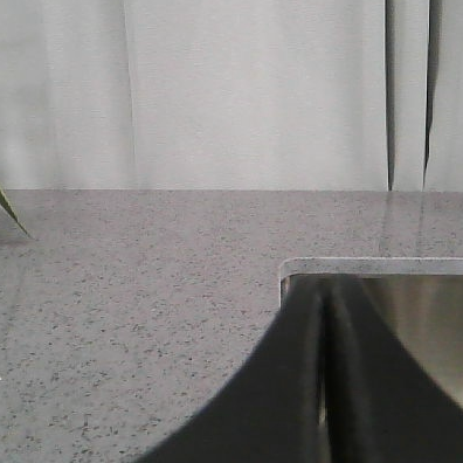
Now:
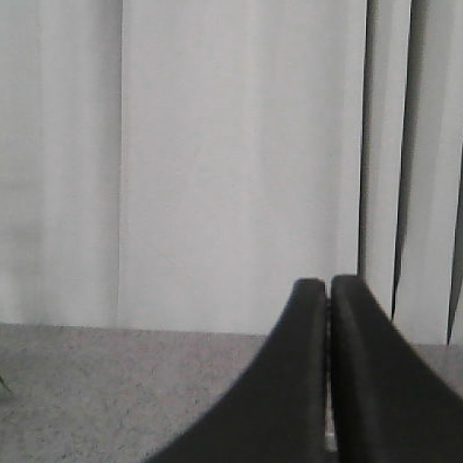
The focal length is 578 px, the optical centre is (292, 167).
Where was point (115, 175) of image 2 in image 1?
[119, 21]
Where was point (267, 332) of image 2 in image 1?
[293, 187]
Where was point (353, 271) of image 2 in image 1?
[382, 117]
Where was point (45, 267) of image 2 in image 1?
[56, 127]
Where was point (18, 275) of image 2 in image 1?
[29, 138]
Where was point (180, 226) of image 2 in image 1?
[194, 75]
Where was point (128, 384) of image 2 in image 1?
[149, 228]
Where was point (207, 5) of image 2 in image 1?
out of view
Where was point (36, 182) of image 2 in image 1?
[38, 34]
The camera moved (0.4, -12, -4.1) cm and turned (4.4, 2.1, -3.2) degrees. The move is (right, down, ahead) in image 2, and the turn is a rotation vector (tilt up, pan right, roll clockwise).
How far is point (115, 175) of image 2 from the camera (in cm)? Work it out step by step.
In image 1: (119, 21)
Lens distortion: small
Without the rotation = (119, 21) rotated by (-4.4, -2.1, 3.2) degrees = (106, 56)
Shift in y = 56 - 175 = -119 px
Pixels from centre = 56 - 167 = -111 px
Depth = (focal length * move down - pixels from centre * move ahead) / shift = (578 * (-12) - (-111) * (-4.1)) / (-119) = (-6936 - 455.1) / (-119) = -7391.1 / (-119) = 62.1 cm
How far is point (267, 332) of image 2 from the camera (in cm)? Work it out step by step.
In image 1: (293, 187)
Lens distortion: small
Without the rotation = (293, 187) rotated by (-4.4, -2.1, 3.2) degrees = (269, 231)
Shift in y = 231 - 332 = -101 px
Pixels from centre = 231 - 167 = 64 px
Depth = (focal length * move down - pixels from centre * move ahead) / shift = (578 * (-12) - 64 * (-4.1)) / (-101) = (-6936 - (-262.4)) / (-101) = -6673.6 / (-101) = 66.1 cm
